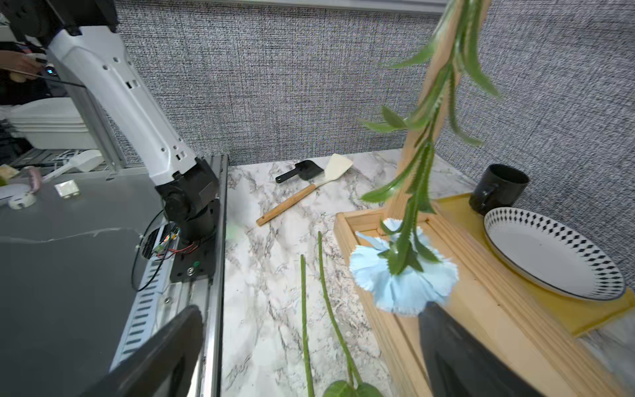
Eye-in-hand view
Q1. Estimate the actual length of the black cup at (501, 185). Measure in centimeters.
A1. 12.8 cm

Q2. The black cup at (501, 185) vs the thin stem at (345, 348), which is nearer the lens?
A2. The thin stem

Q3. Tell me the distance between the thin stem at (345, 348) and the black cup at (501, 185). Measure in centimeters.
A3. 47.0 cm

